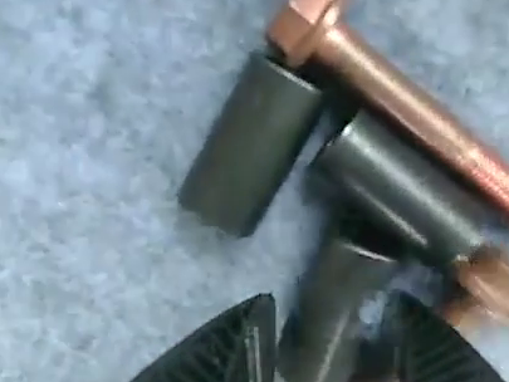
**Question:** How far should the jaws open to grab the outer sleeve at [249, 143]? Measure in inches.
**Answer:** 0.7 inches.

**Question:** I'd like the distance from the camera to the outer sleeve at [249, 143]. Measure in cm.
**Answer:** 11.0 centimeters.

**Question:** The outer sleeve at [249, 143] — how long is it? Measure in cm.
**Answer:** 3.4 centimeters.

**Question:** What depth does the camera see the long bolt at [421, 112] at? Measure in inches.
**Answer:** 4.4 inches.

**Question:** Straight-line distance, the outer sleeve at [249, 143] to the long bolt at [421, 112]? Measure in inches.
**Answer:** 1.3 inches.

